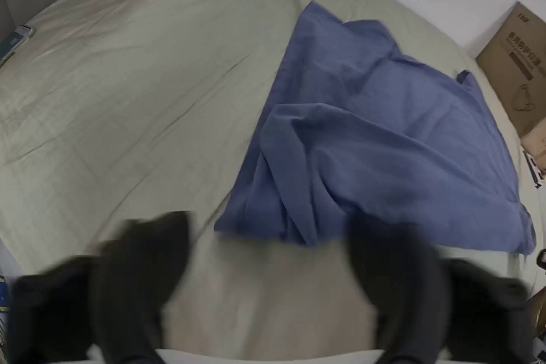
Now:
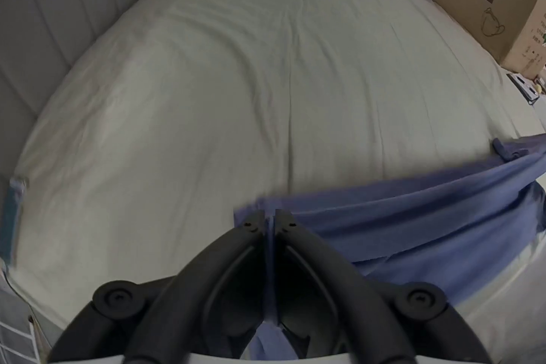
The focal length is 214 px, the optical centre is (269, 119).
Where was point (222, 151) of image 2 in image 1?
[261, 64]
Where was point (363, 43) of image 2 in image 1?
[411, 54]
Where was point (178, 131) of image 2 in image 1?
[220, 33]
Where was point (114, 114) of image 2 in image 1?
[157, 2]
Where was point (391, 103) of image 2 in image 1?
[427, 107]
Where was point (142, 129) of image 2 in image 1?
[182, 20]
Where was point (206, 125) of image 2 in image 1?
[251, 40]
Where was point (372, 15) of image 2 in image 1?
[423, 41]
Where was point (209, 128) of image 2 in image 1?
[254, 43]
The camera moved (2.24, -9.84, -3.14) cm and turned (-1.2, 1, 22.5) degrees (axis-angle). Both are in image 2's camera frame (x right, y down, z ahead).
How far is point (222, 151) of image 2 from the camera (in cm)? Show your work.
Match in image 1: (261, 64)
Lens distortion: small
With the camera's turn undone = (261, 64) rotated by (1.2, -1, -22.5) degrees = (236, 67)
Parallax in y = 67 − 151 = -84 px
Pixels from centre = 67 − 119 = -52 px
Depth = (focal length × move down − pixels from centre × move ahead) ÷ parallax = (214 × (-9.84) − (-52) × (-3.14)) ÷ (-84) = (-2105.76 − 163.28) ÷ (-84) = -2269.04 ÷ (-84) = 27.0 cm
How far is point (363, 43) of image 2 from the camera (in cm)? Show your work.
Match in image 1: (411, 54)
Lens distortion: too large to triangulate
Estimated depth ≈ 44.4 cm
